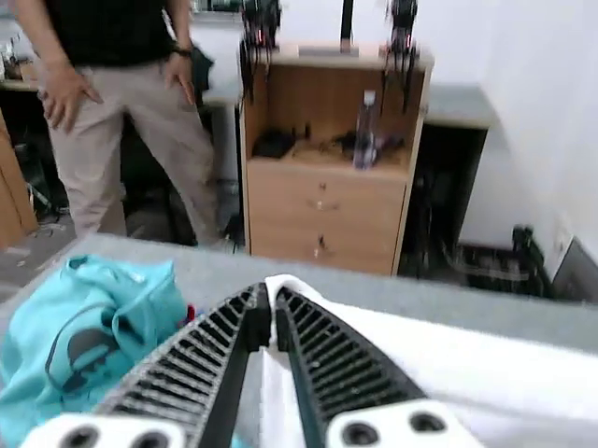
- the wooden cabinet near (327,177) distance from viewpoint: 1.24 m.
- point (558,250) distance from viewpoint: 1.29 m.
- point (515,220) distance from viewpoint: 1.54 m.
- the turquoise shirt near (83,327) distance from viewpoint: 0.36 m.
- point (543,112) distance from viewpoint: 1.34 m.
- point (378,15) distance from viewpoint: 1.34 m.
